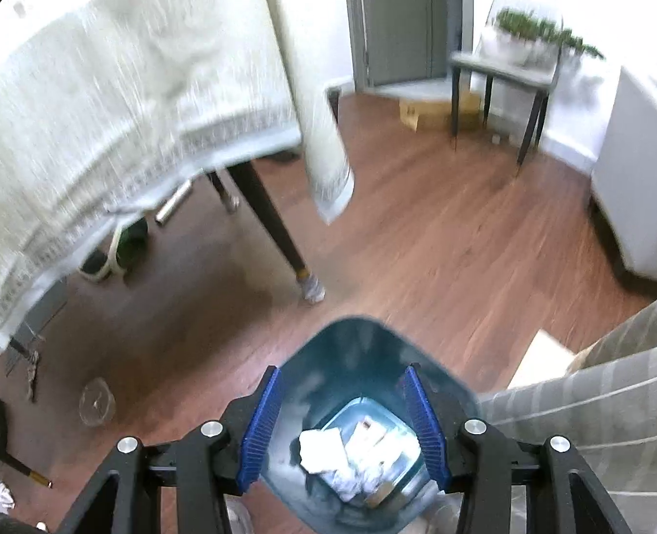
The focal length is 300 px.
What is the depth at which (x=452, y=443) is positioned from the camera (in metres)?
0.067

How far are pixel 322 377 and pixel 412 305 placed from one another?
0.343 meters

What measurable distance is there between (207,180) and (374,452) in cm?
125.2

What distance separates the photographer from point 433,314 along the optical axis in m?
0.661

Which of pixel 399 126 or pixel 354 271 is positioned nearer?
pixel 354 271

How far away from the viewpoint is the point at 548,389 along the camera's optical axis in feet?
0.579

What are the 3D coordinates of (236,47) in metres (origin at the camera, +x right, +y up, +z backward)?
(-0.104, 0.244, -0.254)

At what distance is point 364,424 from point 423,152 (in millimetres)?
1084

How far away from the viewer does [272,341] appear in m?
0.672

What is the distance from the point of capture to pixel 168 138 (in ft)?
0.925

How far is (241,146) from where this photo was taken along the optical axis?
331 millimetres

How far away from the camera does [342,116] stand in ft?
5.110

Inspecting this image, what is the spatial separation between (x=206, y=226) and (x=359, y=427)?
2.752ft

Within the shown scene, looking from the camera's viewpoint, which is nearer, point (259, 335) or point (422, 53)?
point (259, 335)

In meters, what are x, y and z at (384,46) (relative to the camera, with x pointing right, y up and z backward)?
(0.381, 1.625, -1.721)

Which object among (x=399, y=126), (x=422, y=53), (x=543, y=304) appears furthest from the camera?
(x=422, y=53)

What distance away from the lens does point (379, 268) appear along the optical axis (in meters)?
0.775

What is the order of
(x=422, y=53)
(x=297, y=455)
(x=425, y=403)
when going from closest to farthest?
(x=425, y=403) < (x=297, y=455) < (x=422, y=53)

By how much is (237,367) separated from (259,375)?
0.060 m

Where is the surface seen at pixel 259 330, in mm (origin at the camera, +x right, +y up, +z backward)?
(-166, -150, -696)

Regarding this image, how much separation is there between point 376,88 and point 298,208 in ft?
4.920

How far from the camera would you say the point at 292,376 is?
356 millimetres

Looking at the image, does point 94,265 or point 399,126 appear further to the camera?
point 399,126
